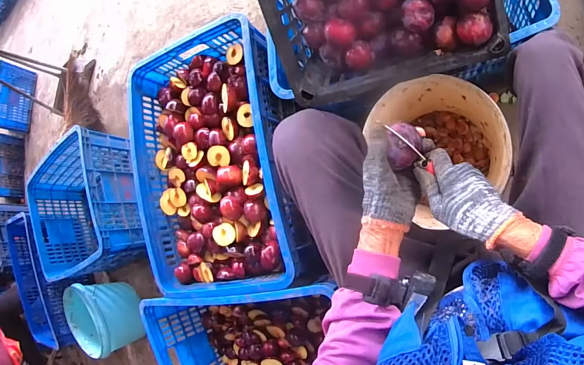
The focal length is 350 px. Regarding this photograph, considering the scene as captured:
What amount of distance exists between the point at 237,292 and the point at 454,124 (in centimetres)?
61.1

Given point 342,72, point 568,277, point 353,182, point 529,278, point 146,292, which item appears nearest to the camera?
point 568,277

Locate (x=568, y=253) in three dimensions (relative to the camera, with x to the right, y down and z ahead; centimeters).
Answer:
(27.7, 9.2, 28.3)

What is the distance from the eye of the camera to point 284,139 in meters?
0.516

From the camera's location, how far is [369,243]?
0.412 m

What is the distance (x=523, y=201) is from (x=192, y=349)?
0.883 metres

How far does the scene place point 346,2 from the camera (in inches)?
19.09

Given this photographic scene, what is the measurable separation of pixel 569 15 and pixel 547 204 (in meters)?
0.653

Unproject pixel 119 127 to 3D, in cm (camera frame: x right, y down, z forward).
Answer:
(-66.5, -16.5, 121.1)

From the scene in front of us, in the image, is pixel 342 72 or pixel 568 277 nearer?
pixel 568 277

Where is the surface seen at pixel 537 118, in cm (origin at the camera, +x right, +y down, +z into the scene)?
(30.1, -7.2, 35.5)

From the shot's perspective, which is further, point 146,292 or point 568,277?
point 146,292

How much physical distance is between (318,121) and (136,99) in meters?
0.539

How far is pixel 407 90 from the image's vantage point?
1.931 ft

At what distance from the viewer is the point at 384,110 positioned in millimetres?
611

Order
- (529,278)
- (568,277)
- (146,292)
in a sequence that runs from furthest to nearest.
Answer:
(146,292) → (529,278) → (568,277)

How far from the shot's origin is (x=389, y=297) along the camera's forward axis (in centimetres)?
39.6

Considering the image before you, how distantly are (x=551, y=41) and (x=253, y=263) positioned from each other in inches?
26.05

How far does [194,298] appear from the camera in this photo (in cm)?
71.3

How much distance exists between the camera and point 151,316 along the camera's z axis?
0.815m

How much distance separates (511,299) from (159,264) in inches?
27.67

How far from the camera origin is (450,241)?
1.539ft

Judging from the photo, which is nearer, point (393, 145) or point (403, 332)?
point (403, 332)
